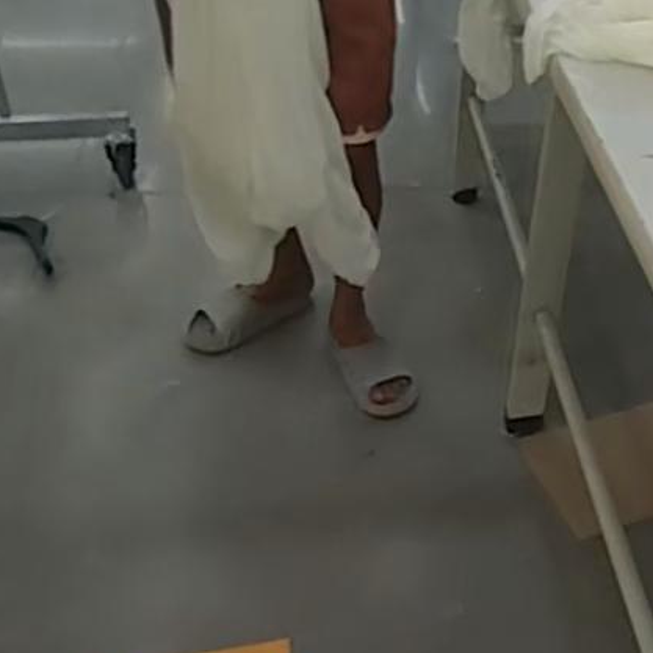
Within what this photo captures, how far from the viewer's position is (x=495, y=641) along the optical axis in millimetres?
1239

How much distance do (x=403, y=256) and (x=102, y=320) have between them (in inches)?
23.46

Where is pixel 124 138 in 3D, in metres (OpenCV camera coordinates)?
(-0.405, -0.387, 1.991)

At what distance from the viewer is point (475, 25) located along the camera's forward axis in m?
1.122

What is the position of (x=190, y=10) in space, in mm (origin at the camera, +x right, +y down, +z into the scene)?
(-162, -386, 1169)

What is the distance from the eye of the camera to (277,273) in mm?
1732

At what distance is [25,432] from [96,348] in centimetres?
19.8

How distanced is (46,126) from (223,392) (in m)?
0.740

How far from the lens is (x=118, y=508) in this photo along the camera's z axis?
1.402 meters

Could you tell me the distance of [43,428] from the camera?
153.7 cm

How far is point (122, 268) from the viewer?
181.9cm

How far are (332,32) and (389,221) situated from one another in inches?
30.56

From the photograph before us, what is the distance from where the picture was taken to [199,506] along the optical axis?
1421 millimetres

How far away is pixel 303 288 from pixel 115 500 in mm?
531

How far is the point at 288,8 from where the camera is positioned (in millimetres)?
1124

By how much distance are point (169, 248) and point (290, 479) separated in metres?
0.598

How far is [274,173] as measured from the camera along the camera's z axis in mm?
1237

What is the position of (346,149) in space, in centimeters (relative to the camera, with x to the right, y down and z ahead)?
(3.1, -24.9, 131.7)
